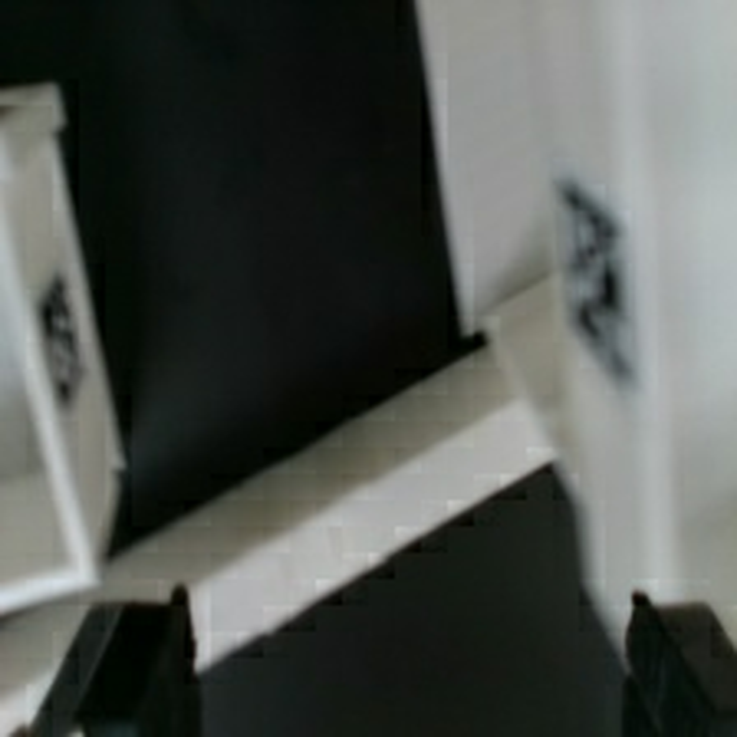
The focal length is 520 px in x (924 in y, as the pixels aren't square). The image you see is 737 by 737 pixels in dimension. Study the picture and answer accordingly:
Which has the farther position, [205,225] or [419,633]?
[419,633]

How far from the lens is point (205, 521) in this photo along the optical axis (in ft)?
0.715

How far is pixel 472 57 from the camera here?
0.648 ft

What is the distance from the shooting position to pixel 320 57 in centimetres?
18.8

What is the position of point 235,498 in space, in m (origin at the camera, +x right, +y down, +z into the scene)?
(-0.059, 0.032, 0.220)

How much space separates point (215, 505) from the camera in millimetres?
221

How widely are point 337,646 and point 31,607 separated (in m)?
0.131

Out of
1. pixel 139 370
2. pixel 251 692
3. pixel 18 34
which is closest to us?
pixel 18 34

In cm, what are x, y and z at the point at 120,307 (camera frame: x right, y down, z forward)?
(-9.6, -1.2, 19.7)

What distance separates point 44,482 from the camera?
202 mm

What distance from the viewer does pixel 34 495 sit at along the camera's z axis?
19.9 centimetres

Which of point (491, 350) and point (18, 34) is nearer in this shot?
point (18, 34)

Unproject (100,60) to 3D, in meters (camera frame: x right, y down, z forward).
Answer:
(-0.093, -0.057, 0.177)

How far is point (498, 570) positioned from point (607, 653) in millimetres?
77

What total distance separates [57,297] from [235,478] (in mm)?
77

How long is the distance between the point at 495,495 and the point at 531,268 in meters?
0.064

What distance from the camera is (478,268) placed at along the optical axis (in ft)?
0.716

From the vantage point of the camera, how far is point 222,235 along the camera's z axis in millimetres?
197

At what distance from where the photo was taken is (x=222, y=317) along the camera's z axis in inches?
8.05

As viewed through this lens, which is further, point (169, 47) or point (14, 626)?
point (14, 626)

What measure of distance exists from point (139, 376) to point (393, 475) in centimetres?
10.2

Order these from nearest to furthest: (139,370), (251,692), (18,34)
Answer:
(18,34)
(139,370)
(251,692)
